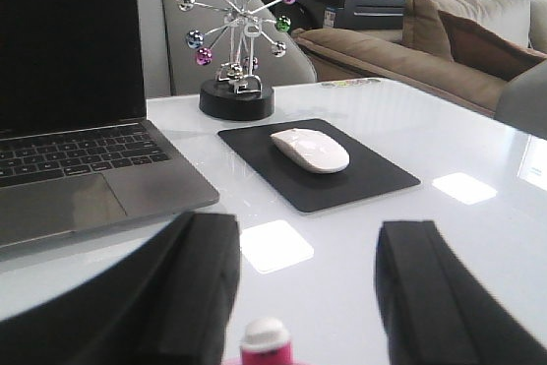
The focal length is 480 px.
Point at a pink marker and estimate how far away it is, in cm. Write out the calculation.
Position in the image: (266, 345)
Edge pixels: (241, 358), (292, 353)
Apparent span = sqrt((292 - 241)^2 + (358 - 353)^2) = 51 px
True span ≈ 1.9 cm
Distance = focal length * true span / apparent span = 480 * 1.9 / 51 = 17.9 cm
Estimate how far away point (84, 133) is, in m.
0.537
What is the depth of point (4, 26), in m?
0.491
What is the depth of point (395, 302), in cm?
9.1
